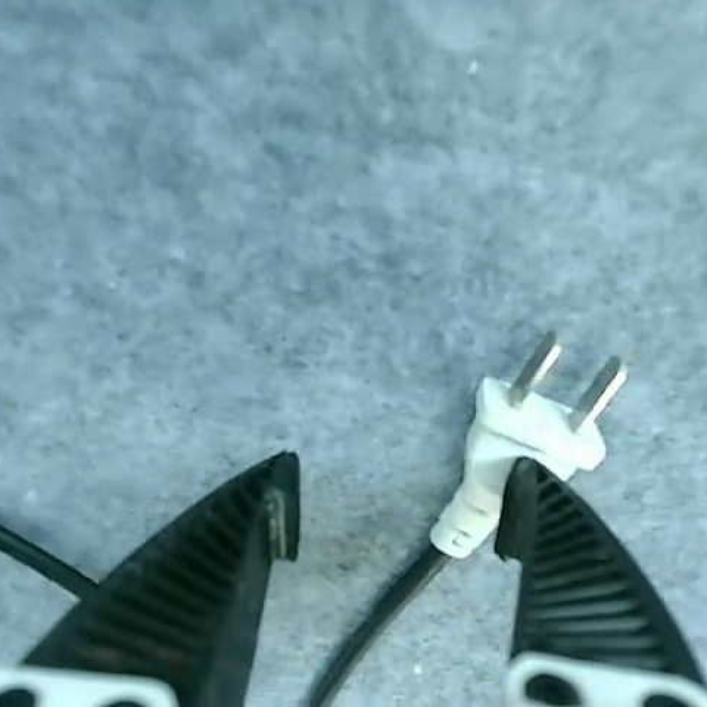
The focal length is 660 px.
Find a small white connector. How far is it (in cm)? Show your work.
Position in the image: (519, 423)
Endpoints: (468, 433), (577, 469)
Apparent span = √((577 − 468)² + (469 − 433)²) = 115 px
Physical span ≈ 2.1 cm
Distance = focal length × physical span ÷ apparent span = 660 × 2.1 ÷ 115 = 12.1 cm
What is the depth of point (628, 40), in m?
0.093
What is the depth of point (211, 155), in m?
0.103
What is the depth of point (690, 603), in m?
0.146
